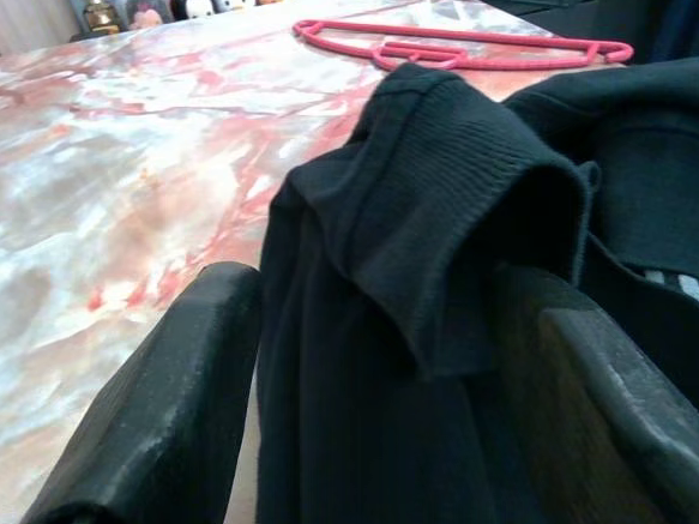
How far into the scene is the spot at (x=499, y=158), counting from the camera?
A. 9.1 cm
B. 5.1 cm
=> A
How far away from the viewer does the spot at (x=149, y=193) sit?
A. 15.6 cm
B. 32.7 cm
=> B
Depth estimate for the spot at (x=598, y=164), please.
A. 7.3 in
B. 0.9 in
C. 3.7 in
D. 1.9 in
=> A
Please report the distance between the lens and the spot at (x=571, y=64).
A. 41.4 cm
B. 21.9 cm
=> A
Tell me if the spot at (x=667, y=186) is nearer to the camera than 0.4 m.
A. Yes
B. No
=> A
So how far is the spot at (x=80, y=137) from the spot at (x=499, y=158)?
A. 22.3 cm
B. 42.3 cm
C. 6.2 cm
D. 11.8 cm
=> B
